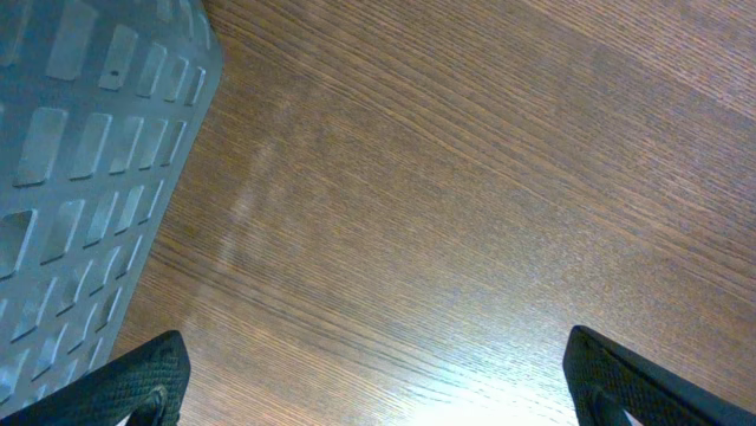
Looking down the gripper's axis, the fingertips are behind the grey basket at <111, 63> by 7.5cm.
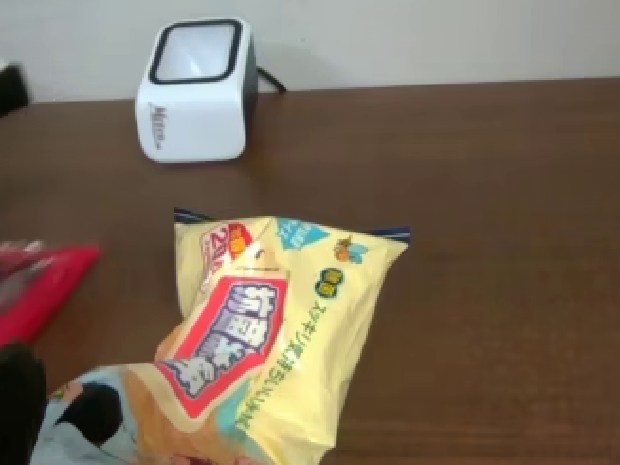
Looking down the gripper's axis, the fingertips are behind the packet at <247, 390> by 12.2cm.
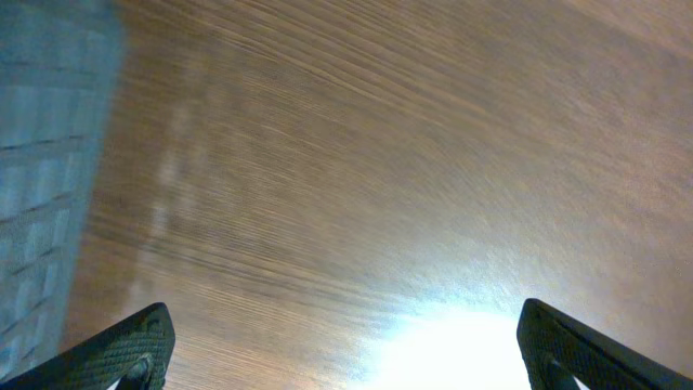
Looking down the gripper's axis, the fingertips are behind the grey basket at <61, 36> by 10.5cm.
